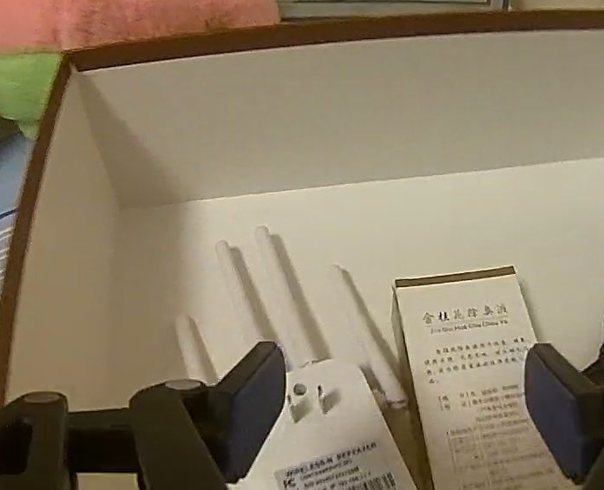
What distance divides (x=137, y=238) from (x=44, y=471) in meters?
0.29

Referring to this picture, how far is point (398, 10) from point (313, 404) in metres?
0.32

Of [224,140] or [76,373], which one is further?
[224,140]

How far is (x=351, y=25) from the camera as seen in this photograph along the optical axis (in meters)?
0.29

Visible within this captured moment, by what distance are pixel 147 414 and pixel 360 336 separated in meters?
0.23

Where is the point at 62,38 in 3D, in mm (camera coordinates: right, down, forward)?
(-135, -110, 330)

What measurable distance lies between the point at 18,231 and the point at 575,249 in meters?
0.29

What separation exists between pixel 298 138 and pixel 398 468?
0.18 m

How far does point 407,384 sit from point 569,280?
0.12 m

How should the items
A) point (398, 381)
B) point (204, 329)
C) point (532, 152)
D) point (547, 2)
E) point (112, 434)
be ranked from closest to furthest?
point (112, 434), point (398, 381), point (204, 329), point (532, 152), point (547, 2)

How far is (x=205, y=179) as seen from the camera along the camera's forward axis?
1.193 feet

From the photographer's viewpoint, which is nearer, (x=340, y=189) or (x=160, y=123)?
(x=160, y=123)

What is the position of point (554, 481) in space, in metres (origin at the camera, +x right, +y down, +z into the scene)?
(0.098, 0.097, 0.235)

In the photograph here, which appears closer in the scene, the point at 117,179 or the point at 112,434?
the point at 112,434

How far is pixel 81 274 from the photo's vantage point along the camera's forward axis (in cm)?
28.7

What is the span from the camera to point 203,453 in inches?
3.34

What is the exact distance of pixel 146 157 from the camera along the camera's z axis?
0.35 m

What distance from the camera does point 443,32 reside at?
297 millimetres

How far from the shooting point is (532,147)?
1.208ft

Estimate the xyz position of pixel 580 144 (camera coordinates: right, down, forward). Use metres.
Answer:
(0.169, -0.061, 0.369)

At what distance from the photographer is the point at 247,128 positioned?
33.7 cm

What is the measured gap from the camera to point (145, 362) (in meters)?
0.31

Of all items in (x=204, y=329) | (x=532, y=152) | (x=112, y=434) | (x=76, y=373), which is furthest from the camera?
(x=532, y=152)
